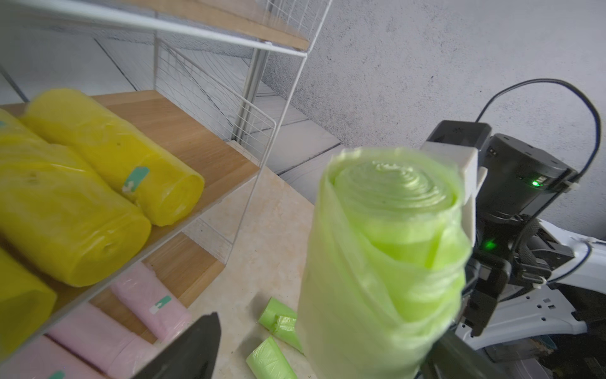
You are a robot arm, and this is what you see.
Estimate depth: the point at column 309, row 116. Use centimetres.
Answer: Estimated at 66.9 cm.
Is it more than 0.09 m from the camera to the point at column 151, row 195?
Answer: Yes
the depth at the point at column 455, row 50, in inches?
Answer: About 18.8 in from the camera.
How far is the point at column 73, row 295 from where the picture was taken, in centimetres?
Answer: Close to 13.8 cm.
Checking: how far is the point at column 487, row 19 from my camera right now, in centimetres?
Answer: The depth is 44.0 cm.
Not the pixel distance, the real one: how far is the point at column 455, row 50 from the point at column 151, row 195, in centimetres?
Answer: Somewhere around 63.0 cm.
